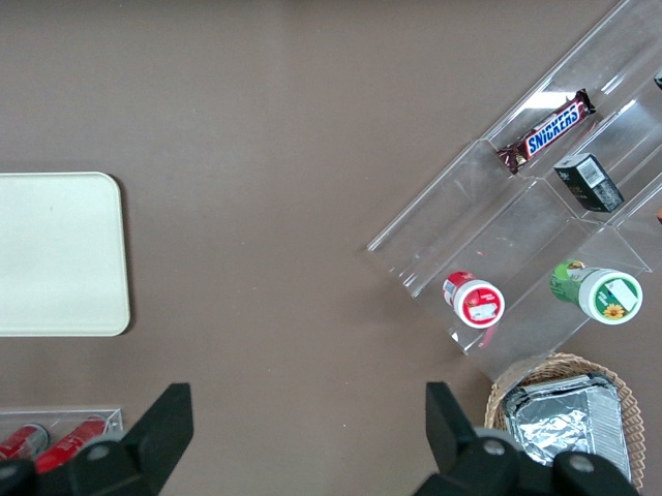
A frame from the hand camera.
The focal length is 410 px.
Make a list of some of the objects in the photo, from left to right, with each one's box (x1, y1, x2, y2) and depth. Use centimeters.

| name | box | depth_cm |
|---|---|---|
| red white round container | [443, 272, 505, 329] | 41.9 |
| chocolate bar | [498, 89, 595, 174] | 52.4 |
| small black box | [554, 153, 624, 213] | 45.9 |

